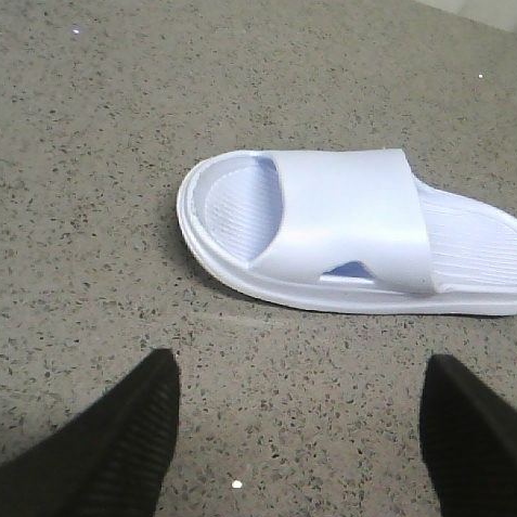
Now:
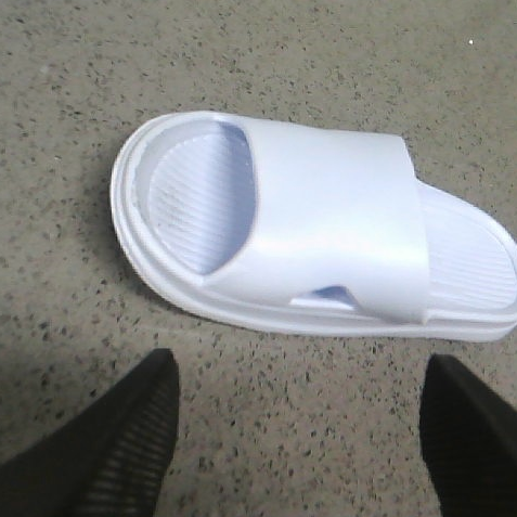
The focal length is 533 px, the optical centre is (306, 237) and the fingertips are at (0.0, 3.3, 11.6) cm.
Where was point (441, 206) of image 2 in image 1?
[455, 206]
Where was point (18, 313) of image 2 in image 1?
[121, 300]
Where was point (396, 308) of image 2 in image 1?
[407, 276]
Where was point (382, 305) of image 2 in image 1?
[394, 274]
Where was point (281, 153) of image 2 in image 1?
[302, 171]
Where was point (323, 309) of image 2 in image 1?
[348, 284]
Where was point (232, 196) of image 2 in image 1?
[267, 210]
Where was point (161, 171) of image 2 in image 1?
[213, 194]
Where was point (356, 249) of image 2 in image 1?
[366, 232]
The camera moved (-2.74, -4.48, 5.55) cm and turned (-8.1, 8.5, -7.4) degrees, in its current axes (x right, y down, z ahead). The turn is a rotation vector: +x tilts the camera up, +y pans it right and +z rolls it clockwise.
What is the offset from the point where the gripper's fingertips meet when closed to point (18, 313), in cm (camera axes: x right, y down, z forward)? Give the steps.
Match in image 1: (121, 300)
Lens distortion: small
Without the rotation = (121, 300) rotated by (8.1, -8.5, 7.4) degrees = (26, 195)
Parallax in y = 195 - 313 = -118 px
Pixels from centre = 195 - 237 = -42 px
Depth = (focal length * move down - pixels from centre * move ahead) / parallax = (533 * (-4.48) - (-42) * 5.55) / (-118) = (-2387.84 - (-233.1)) / (-118) = -2154.74 / (-118) = 18.3 cm
Right of the camera = (x - centre x) * depth / focal length = (18 - 306) * 18.3 / 533 = -9.9 cm
Down from the camera = (y - centre y) * depth / focal length = (313 - 237) * 18.3 / 533 = 2.6 cm
Offset = (right, down, depth) - fingertips = (-9.9, 2.6, 18.3) - (0.0, 3.3, 11.6) = (-9.9, -0.7, 6.7) cm
Between the fingers? no
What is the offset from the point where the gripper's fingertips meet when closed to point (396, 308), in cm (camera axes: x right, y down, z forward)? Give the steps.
Match in image 1: (407, 276)
Lens distortion: small
Without the rotation = (407, 276) rotated by (8.1, -8.5, 7.4) degrees = (326, 208)
Parallax in y = 208 - 308 = -100 px
Pixels from centre = 208 - 237 = -29 px
Depth = (focal length * move down - pixels from centre * move ahead) / parallax = (533 * (-4.48) - (-29) * 5.55) / (-100) = (-2387.84 - (-160.95)) / (-100) = -2226.89 / (-100) = 22.3 cm
Right of the camera = (x - centre x) * depth / focal length = (396 - 306) * 22.3 / 533 = 3.8 cm
Down from the camera = (y - centre y) * depth / focal length = (308 - 237) * 22.3 / 533 = 3.0 cm
Offset = (right, down, depth) - fingertips = (3.8, 3.0, 22.3) - (0.0, 3.3, 11.6) = (3.8, -0.3, 10.7) cm
Between the fingers? no
